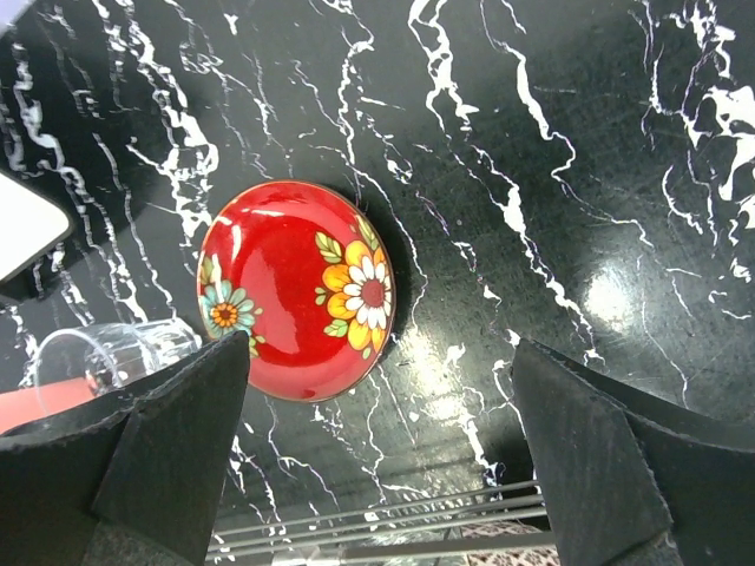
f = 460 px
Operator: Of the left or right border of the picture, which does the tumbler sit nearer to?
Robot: left
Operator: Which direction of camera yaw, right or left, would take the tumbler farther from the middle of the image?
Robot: right
